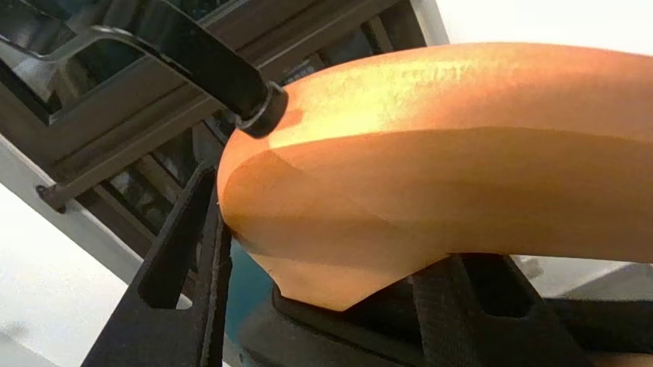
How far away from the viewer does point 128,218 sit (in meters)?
0.998

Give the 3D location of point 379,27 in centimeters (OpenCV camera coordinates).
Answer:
(9.3, -28.2, 89.3)

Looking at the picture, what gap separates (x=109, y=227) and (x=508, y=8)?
90.4cm

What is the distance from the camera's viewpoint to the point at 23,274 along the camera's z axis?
973mm

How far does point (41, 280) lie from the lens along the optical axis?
992mm

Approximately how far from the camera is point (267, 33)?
868 mm

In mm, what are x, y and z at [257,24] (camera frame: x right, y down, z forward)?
(-124, -282, 860)

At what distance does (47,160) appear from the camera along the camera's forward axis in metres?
0.926

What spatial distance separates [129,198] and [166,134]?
194 millimetres

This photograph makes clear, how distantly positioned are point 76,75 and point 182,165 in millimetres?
263

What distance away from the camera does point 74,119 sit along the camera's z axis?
893mm

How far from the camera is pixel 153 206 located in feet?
3.349

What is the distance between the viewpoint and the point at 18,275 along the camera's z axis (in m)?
0.970

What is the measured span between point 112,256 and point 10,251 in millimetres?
204

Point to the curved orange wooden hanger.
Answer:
(471,160)
